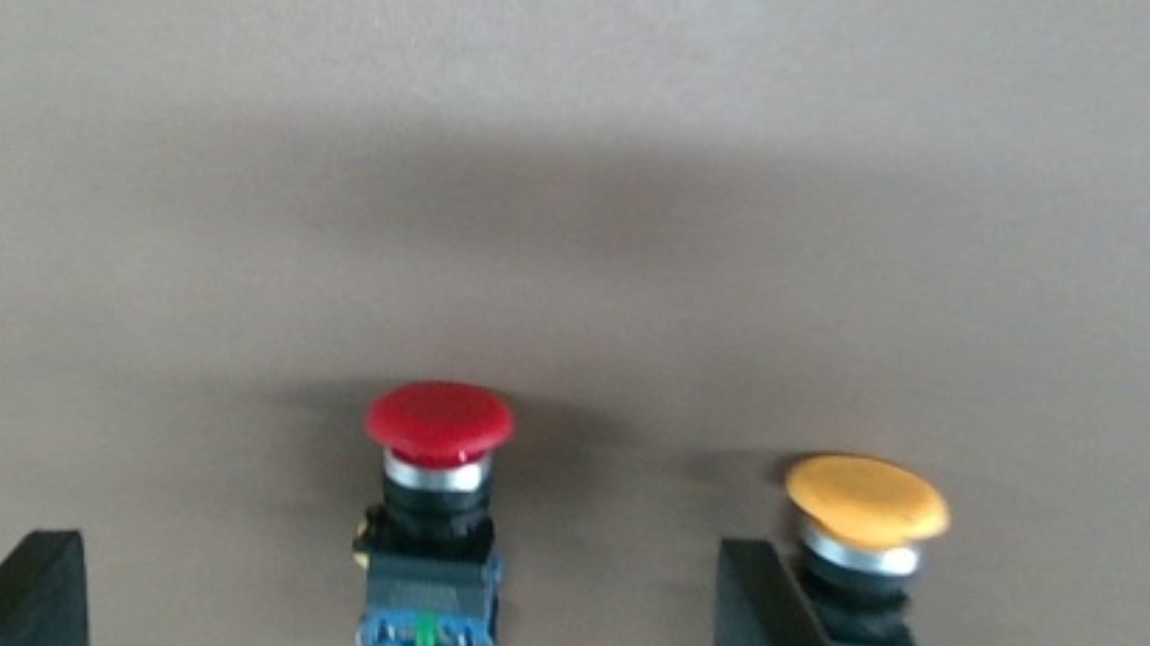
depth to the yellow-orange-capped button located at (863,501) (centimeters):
27.5
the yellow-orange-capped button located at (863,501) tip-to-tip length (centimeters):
3.8
